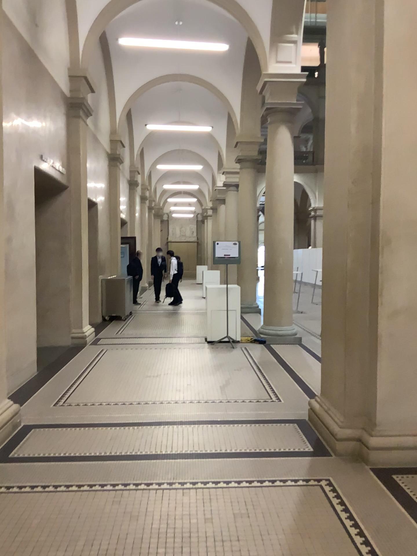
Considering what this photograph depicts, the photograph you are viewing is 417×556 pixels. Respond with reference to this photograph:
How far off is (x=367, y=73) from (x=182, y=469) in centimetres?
327

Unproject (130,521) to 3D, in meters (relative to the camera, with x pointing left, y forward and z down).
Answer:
(0.45, 2.70, 1.46)

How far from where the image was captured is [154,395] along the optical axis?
16.2 ft

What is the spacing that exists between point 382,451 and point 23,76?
4.52 m

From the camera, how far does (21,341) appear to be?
450 centimetres

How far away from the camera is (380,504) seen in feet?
9.50

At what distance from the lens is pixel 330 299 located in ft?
12.3

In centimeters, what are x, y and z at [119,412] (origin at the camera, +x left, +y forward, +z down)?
(85, 447, 136)

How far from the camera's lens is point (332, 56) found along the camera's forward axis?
3.71 m

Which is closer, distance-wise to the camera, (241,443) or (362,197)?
(362,197)

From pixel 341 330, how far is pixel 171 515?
1889 mm

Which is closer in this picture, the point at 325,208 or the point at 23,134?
the point at 325,208

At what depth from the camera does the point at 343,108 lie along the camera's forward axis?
11.9 ft

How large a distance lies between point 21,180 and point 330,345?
3.14 metres

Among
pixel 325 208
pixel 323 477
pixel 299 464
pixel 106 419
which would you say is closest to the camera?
pixel 323 477

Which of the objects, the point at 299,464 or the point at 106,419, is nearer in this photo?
the point at 299,464

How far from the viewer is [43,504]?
113 inches

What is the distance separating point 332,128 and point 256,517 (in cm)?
285

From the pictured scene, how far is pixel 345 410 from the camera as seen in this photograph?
12.1 feet

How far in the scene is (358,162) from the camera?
11.9 ft

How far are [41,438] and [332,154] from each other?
11.0 feet

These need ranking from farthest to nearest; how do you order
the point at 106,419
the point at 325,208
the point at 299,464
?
1. the point at 106,419
2. the point at 325,208
3. the point at 299,464

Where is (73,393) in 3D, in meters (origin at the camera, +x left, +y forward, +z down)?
(1.44, 4.97, 1.31)
